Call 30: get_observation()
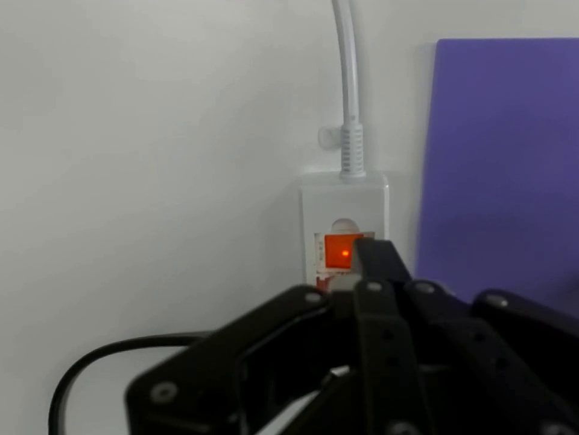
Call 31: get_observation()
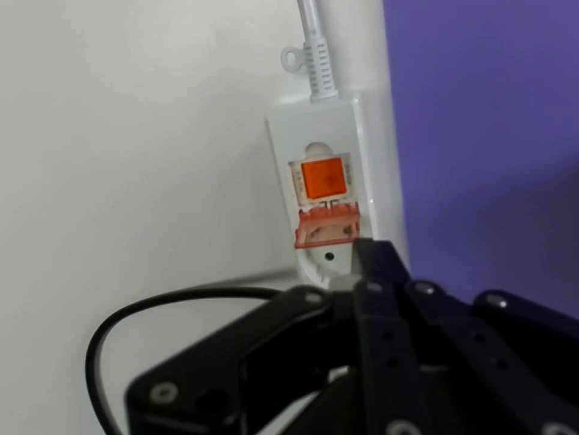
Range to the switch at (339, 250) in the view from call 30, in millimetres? 254 mm
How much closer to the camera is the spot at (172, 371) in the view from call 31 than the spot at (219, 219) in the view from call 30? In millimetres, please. 199 mm
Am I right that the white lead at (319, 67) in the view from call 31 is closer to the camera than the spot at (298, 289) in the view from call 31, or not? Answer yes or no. No
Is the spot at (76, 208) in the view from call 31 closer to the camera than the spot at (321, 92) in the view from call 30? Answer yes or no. No
